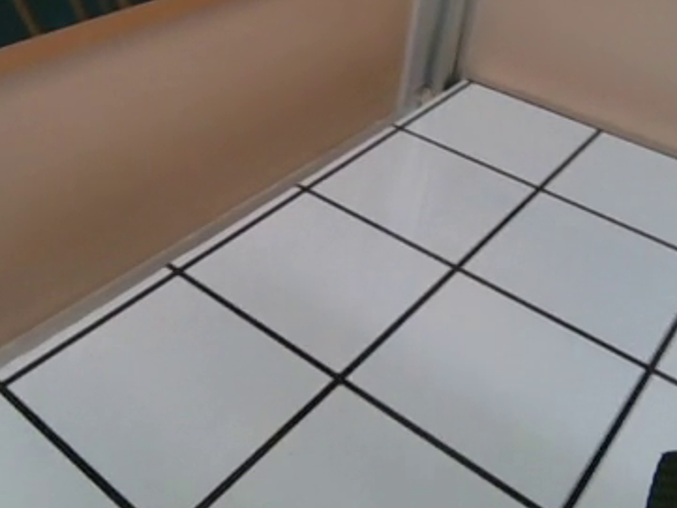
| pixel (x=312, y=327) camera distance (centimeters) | 34.3 |
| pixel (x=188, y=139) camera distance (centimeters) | 40.2 |
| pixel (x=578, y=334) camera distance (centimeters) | 35.8 |
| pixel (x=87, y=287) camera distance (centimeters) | 38.3 |
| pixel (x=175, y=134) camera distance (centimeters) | 39.3 |
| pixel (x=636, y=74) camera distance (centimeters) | 52.1 |
